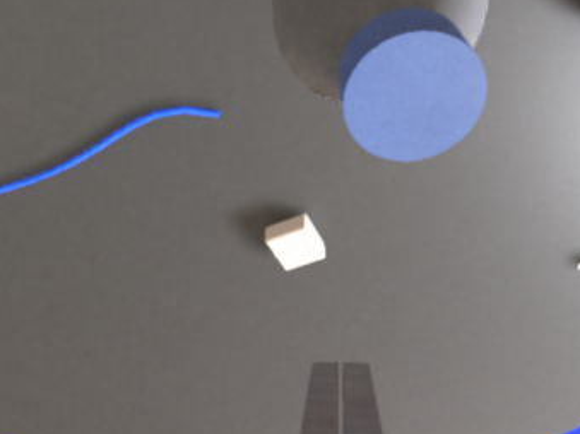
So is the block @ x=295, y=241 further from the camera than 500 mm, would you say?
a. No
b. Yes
a
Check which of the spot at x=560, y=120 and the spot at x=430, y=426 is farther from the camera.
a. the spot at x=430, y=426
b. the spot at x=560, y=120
a
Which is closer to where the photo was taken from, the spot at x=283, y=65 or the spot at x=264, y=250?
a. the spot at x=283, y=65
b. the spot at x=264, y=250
a
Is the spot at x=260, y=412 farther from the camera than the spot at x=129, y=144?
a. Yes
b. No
a
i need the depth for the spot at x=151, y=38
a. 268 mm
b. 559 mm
a
